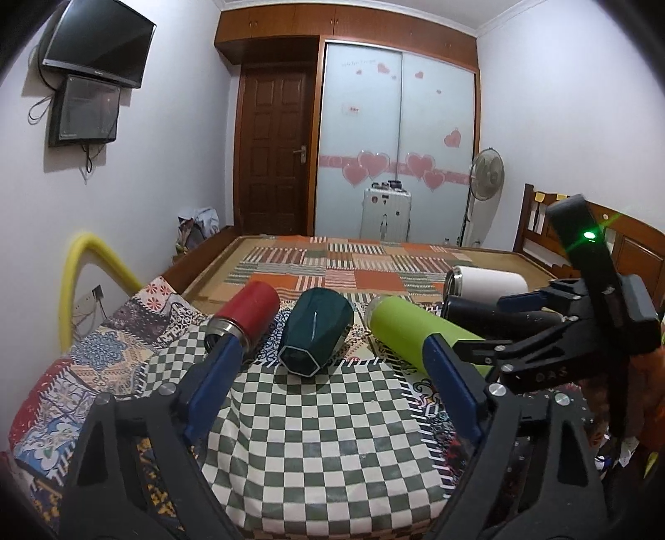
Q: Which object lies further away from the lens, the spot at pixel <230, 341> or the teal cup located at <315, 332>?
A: The teal cup located at <315, 332>.
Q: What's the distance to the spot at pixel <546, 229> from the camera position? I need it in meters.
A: Approx. 1.213 m.
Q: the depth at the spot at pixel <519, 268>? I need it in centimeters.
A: Approx. 122.6 cm.
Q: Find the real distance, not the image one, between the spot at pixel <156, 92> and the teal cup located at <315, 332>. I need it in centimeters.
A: Approx. 178.5 cm.
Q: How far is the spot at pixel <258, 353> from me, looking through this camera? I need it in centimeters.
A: Approx. 28.3 cm.
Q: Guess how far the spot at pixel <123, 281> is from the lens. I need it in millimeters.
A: Approx. 1025 mm.
